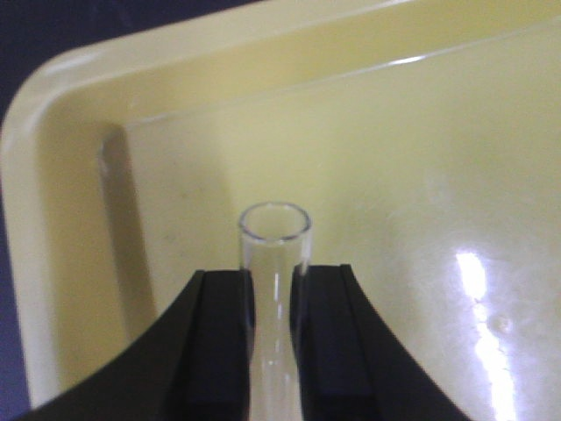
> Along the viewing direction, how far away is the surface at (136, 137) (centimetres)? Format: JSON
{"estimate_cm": 18.8}
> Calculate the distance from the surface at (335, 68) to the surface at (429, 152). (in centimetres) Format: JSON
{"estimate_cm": 5.1}
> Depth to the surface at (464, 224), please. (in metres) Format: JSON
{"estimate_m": 0.173}
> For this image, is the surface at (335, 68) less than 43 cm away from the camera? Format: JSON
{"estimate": true}
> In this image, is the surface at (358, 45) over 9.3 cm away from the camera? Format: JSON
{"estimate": true}
